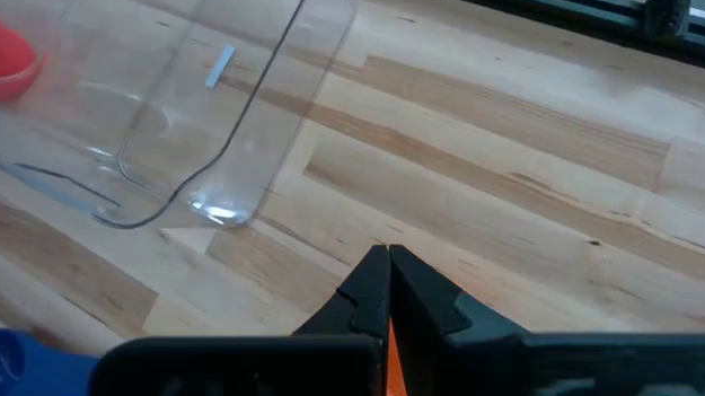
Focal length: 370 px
Pixel x=646, y=254 appears at a camera distance of 23.4 cm.
Pixel x=257, y=205 and pixel x=483, y=165 are 17.6 cm apart.
From the lens, pixel x=257, y=205 is about 29.3 cm away.
In terms of distance to the camera, between pixel x=33, y=246 and pixel x=483, y=165 the larger belongs to pixel x=33, y=246.
Pixel x=241, y=232 appears at a camera distance of 29.0 cm.
Pixel x=10, y=304 appears at a camera distance of 31.7 cm.
The distance between the camera and pixel x=405, y=94 comes out to 28.8 cm.
